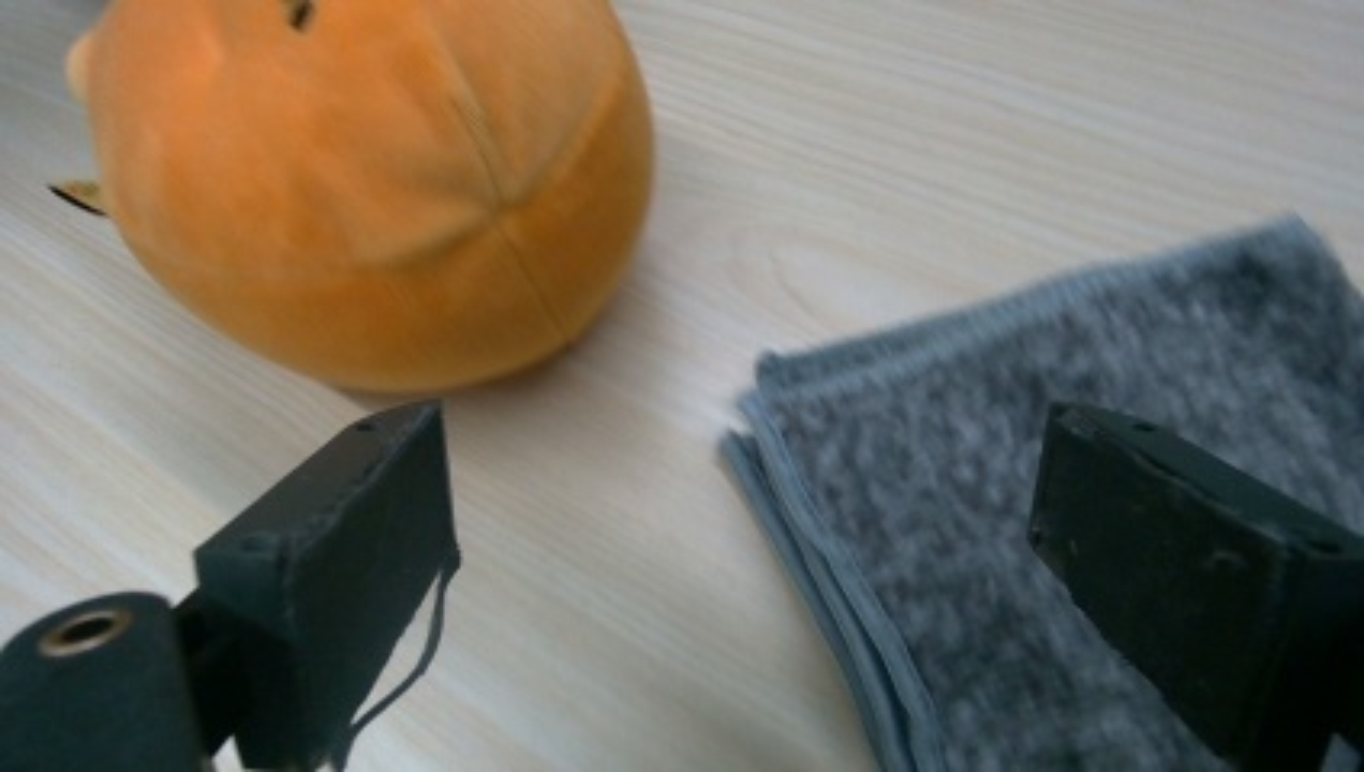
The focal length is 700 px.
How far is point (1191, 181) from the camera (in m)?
0.23
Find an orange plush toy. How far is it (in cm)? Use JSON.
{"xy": [377, 156], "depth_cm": 12.6}
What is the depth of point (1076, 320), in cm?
16.6
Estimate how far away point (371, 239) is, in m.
0.13
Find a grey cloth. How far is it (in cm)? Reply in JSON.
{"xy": [1201, 339], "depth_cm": 16.5}
